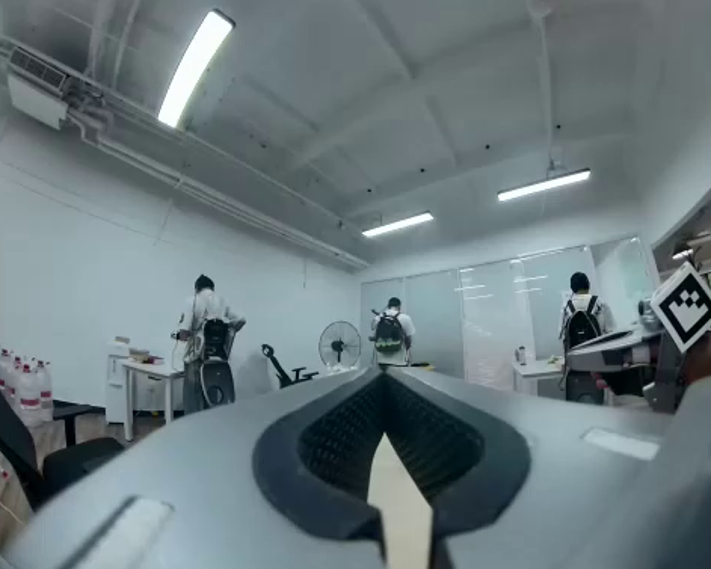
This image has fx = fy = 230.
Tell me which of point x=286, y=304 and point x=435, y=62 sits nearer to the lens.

point x=435, y=62

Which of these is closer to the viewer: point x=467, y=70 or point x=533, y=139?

point x=467, y=70

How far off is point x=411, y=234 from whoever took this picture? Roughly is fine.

approx. 4.8 meters

